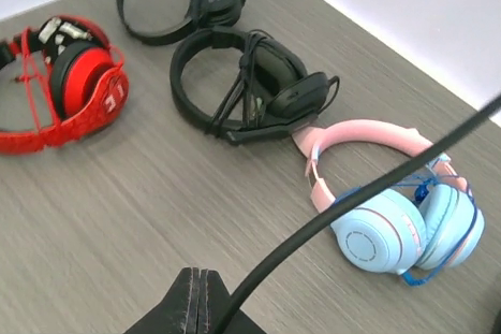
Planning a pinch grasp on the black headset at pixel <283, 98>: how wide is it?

18.3 centimetres.

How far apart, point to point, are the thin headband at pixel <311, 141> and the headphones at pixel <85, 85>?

26.0 centimetres.

